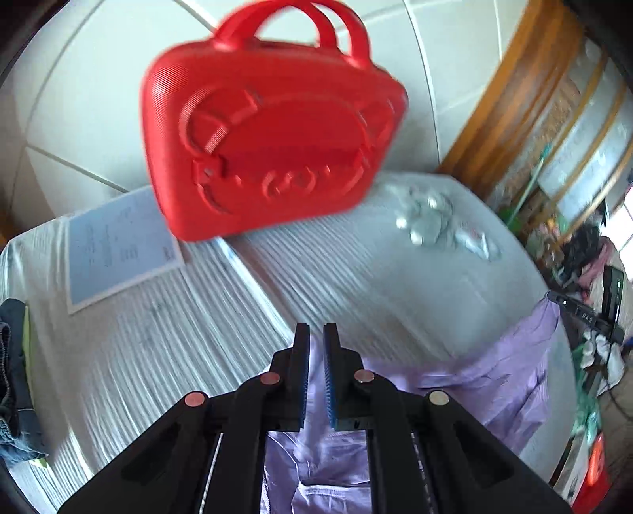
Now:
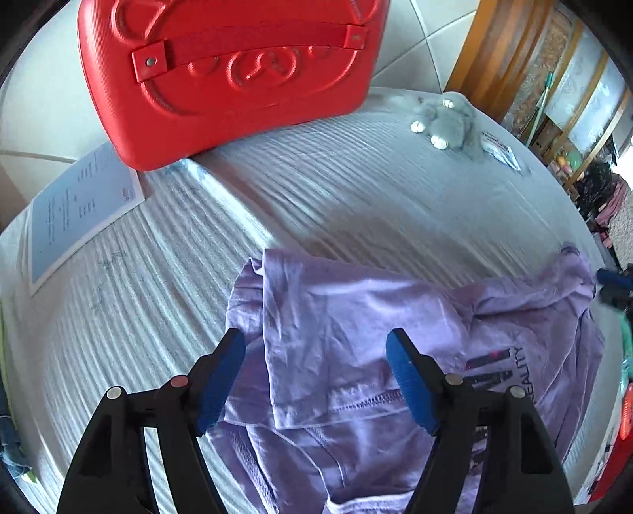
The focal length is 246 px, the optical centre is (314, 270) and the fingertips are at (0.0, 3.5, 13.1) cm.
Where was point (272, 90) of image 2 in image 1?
[293, 199]
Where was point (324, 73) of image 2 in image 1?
[333, 186]
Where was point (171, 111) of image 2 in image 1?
[218, 209]
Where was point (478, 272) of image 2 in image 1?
[420, 356]
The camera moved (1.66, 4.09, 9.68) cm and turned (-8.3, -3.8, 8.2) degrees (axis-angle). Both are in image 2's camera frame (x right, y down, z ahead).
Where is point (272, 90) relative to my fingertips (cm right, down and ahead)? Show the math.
Match in image 1: (293, 199)
Lens distortion: too large to triangulate
Depth ≈ 17.6 cm
Right of the camera ≈ -3.9 cm
Down from the camera ≈ -16.4 cm
From the fingertips = (right, down, depth) - fingertips = (-3.9, -16.4, 17.6) - (0.0, 3.5, 13.1) = (-3.9, -19.9, 4.5) cm
If I closed now, would that point be between the fingertips? no
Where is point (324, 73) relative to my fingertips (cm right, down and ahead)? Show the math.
Match in image 1: (333, 186)
Lens distortion: too large to triangulate
Depth ≈ 18.3 cm
Right of the camera ≈ 0.9 cm
Down from the camera ≈ -19.5 cm
From the fingertips = (right, down, depth) - fingertips = (0.9, -19.5, 18.3) - (0.0, 3.5, 13.1) = (0.9, -23.0, 5.2) cm
If I closed now, would that point be between the fingertips? no
